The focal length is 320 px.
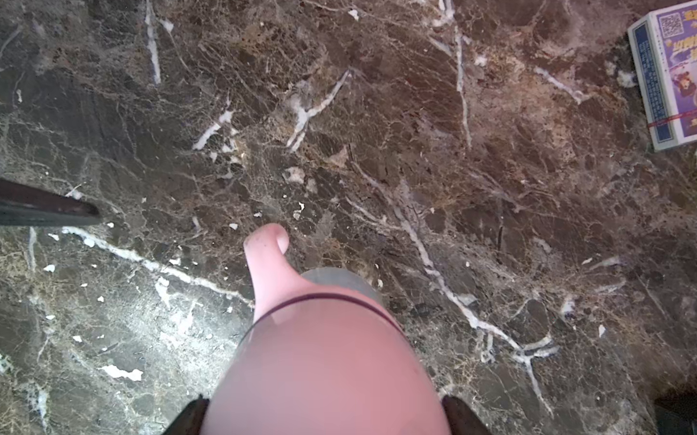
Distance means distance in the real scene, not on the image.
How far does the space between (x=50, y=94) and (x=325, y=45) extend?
0.21 meters

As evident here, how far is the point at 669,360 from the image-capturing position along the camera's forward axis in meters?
0.26

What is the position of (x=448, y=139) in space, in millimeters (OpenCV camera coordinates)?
(74, -54, 255)

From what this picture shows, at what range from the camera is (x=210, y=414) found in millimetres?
76

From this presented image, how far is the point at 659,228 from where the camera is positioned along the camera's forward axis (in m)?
0.27

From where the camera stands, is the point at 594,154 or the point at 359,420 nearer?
the point at 359,420

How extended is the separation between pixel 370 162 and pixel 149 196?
170 millimetres

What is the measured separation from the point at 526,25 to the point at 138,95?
0.30m

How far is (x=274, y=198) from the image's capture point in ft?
0.80

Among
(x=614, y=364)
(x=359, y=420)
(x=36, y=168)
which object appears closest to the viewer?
(x=359, y=420)

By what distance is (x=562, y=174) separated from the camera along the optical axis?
0.858 feet

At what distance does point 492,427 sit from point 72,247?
0.34 meters

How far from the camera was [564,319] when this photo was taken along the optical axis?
257 millimetres

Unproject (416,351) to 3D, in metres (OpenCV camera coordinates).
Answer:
(0.050, 0.095, 0.248)

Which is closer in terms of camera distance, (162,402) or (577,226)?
(162,402)

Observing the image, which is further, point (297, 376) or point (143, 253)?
point (143, 253)

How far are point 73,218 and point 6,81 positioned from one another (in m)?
0.24

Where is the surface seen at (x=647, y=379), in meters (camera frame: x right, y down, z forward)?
(0.223, 0.114, 0.261)

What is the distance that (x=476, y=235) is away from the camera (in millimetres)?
255

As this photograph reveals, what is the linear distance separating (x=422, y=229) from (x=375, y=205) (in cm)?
4.0

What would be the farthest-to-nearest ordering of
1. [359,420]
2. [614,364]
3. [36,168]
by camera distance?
1. [614,364]
2. [36,168]
3. [359,420]

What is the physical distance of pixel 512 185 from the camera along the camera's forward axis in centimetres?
25.8

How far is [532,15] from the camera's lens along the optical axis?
0.26 m
